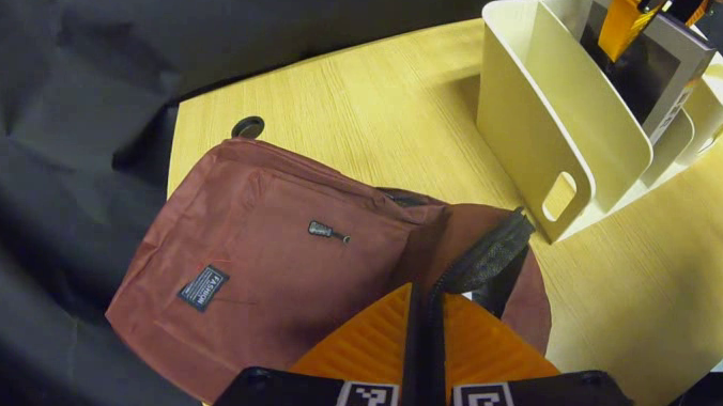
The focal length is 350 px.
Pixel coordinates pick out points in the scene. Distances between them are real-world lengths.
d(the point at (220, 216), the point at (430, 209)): 7.6 inches
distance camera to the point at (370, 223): 11.5 inches
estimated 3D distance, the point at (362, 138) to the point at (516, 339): 15.6 inches
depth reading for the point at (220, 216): 12.1 inches
